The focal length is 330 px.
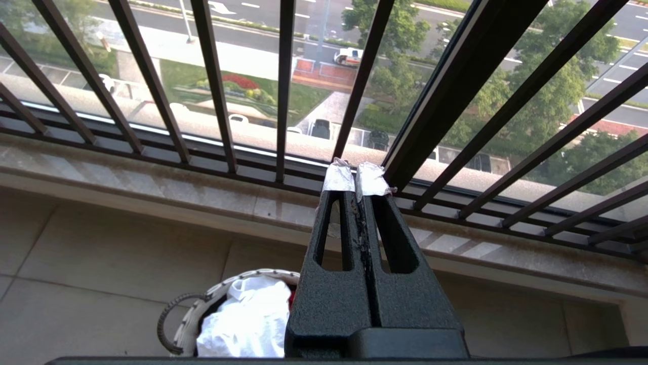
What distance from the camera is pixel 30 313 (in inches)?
31.16

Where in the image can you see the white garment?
(243,320)

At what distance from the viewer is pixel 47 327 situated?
0.78 metres

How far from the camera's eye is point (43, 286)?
815mm

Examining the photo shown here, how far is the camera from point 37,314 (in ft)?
2.60

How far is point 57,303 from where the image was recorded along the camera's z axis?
0.80 m

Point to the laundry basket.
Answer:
(185, 317)
